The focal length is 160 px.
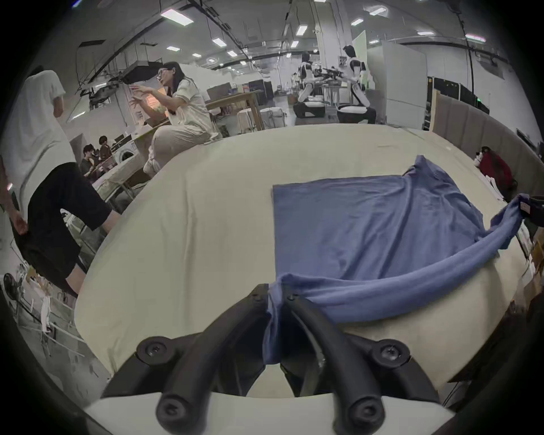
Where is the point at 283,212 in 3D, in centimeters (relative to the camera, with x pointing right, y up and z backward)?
(2.5, 1.2, -34.9)

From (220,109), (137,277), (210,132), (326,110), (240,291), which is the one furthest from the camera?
(220,109)

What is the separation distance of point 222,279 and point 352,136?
2.600ft

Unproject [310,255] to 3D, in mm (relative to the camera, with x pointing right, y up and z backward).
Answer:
(64, -63, -261)

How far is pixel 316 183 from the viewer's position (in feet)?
1.33

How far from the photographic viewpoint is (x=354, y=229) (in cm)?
27.9

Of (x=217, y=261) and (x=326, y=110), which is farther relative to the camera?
(x=326, y=110)

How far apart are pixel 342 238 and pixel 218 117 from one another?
6506mm

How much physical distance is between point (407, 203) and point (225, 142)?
3.072 feet

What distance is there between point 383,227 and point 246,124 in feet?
9.61

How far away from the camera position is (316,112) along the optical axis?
9.494 feet

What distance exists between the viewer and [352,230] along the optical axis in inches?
10.96

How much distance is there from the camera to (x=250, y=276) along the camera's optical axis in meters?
0.26

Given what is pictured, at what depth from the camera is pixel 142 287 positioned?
0.26 m

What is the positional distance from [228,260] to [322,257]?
0.17m

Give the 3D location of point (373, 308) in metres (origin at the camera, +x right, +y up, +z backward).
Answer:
(0.101, -0.091, -0.126)

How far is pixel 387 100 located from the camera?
1893 mm

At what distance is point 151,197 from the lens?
55.5 cm

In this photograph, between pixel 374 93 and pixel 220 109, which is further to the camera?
pixel 220 109

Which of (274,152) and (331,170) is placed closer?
(331,170)

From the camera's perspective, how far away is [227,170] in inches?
22.24

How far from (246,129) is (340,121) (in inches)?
70.17

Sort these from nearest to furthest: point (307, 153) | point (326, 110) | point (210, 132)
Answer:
point (307, 153)
point (210, 132)
point (326, 110)
